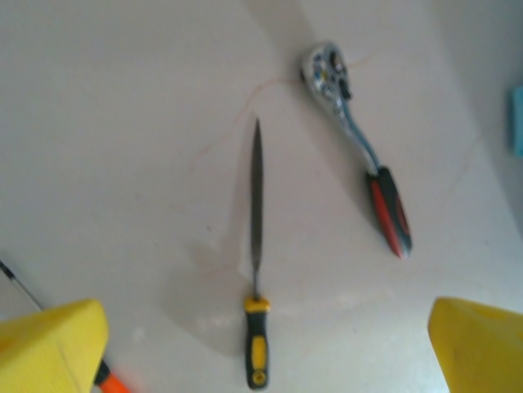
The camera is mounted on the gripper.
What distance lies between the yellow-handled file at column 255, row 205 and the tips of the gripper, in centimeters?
Roughly 11.2 cm.
